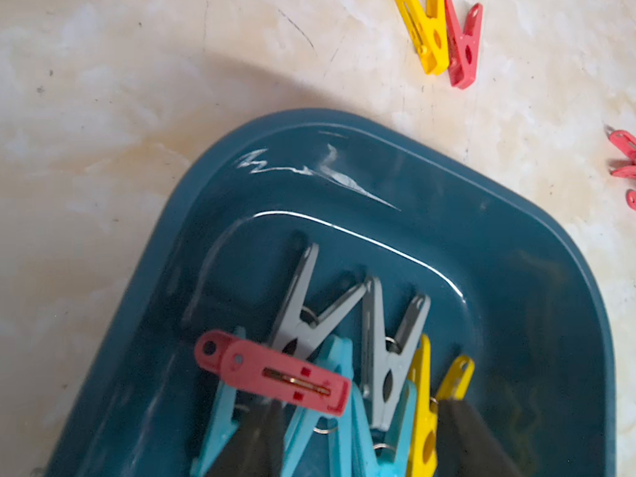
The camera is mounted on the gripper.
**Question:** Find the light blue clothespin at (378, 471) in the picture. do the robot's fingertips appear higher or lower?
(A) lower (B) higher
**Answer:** (B)

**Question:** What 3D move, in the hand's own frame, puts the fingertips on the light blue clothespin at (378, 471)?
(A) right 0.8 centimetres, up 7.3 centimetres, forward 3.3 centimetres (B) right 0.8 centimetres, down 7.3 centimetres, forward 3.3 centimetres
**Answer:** (B)

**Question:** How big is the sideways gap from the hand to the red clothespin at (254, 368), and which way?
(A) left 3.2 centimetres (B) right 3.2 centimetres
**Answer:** (A)

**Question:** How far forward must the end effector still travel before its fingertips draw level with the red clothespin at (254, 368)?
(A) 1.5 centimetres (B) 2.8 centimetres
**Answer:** (B)

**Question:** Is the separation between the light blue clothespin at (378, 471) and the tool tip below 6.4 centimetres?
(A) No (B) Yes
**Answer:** (A)

